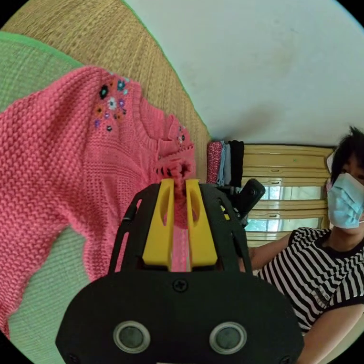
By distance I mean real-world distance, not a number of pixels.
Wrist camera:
**Next, the distance between the point at column 252, row 72 and the point at column 103, row 104.**
0.677m

**Assess if the point at column 93, row 138 is at a larger distance from the camera than the point at column 252, row 72. Reply YES or NO.**
NO

**Using depth, how far is the point at column 101, row 120 from the point at column 266, row 215?**
1.939m

**What's the range from the camera to the point at column 165, row 98?**
0.441m

**What's the distance from my viewpoint to the point at column 103, row 104?**
0.188m

